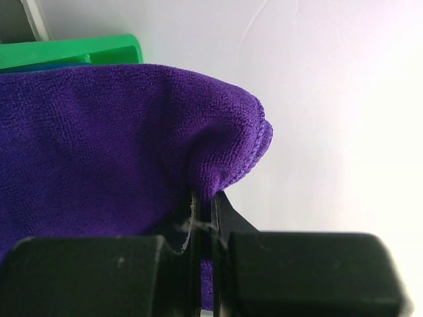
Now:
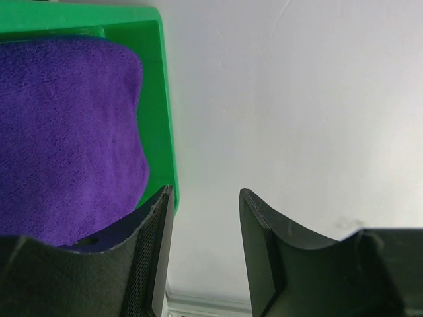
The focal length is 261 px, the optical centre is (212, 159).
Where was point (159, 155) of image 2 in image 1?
hidden
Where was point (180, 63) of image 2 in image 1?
hidden
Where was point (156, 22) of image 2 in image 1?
[134, 47]
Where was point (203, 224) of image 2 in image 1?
hidden
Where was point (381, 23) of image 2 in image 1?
[336, 40]
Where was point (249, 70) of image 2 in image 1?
hidden
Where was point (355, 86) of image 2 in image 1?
[321, 97]
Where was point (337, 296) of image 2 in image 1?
on the gripper
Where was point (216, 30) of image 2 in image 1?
[188, 51]
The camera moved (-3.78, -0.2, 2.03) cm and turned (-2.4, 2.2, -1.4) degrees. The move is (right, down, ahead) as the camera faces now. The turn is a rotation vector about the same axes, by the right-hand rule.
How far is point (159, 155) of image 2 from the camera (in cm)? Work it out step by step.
Same point in image 1: hidden, so can't triangulate
Depth ≈ 32.9 cm
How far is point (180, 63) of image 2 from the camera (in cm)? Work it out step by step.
Same point in image 1: hidden, so can't triangulate
Depth ≈ 28.4 cm
